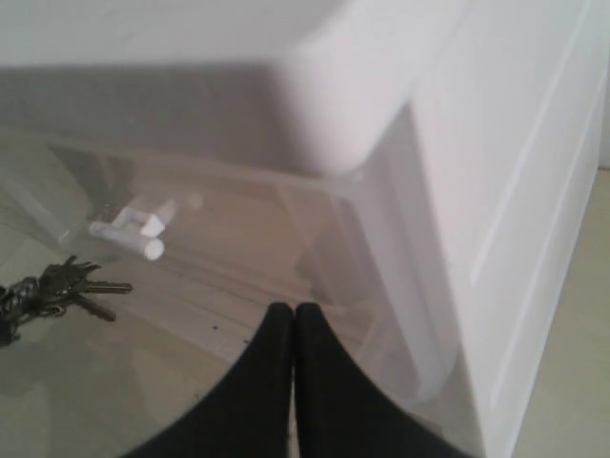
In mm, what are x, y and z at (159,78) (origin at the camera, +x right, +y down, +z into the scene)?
(-22, -20, 73)

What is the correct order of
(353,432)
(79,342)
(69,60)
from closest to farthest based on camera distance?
1. (353,432)
2. (69,60)
3. (79,342)

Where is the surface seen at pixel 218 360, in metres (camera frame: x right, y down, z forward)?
(-0.057, 0.101, 0.314)

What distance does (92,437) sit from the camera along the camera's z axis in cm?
30.4

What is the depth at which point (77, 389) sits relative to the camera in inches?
13.19

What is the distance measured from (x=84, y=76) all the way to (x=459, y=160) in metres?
0.08

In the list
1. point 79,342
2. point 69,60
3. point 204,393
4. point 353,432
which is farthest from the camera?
point 79,342

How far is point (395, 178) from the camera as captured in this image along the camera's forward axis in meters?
0.09

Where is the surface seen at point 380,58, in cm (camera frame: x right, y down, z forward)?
(1.1, -2.1, 6.5)

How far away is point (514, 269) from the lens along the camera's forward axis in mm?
166

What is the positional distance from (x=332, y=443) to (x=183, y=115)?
0.173 feet

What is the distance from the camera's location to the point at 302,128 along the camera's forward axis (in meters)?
0.06

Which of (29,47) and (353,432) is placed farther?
(29,47)

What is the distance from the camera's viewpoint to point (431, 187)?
0.09 metres

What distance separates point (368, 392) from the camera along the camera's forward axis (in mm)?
77

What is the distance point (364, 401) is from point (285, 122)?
0.04 metres

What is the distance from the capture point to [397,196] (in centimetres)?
8.9

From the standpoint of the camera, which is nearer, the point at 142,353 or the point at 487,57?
the point at 487,57

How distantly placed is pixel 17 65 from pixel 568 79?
180 mm

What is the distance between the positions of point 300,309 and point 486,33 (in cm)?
7.2

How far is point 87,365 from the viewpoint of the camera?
1.143 ft

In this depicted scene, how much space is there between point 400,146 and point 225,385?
0.05 meters

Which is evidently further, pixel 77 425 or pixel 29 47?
pixel 77 425
